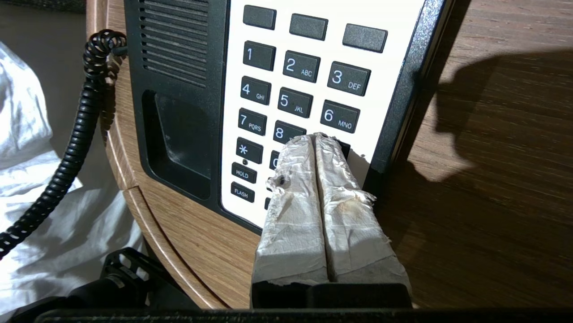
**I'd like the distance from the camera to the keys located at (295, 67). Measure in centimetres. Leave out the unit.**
11.9

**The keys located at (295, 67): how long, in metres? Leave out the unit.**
0.015

